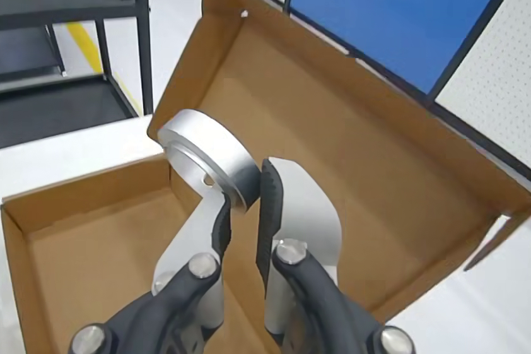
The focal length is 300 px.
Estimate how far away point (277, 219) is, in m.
0.096
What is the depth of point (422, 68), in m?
1.644
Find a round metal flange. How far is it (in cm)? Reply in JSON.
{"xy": [206, 156], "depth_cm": 10.9}
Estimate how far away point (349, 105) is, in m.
0.243
